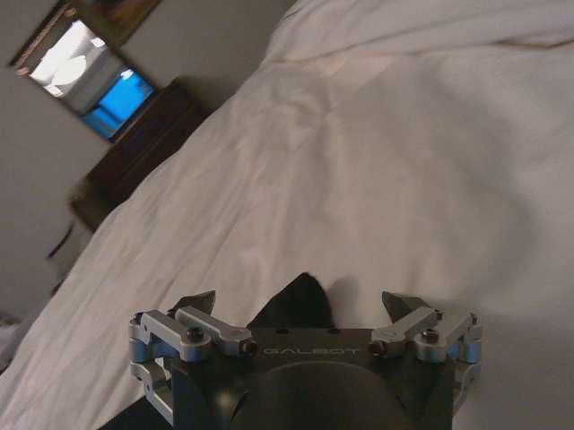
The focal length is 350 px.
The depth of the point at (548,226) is 17.8 cm.
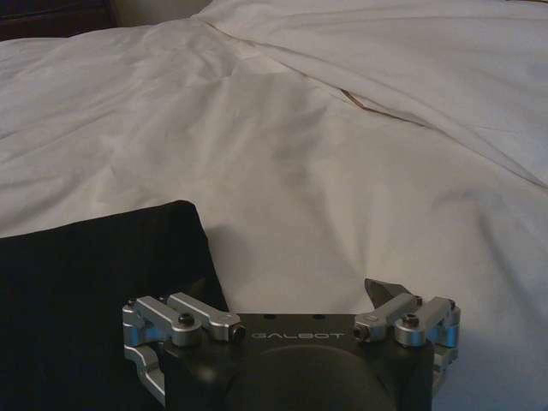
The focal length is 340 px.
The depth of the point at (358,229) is 23.6 cm.
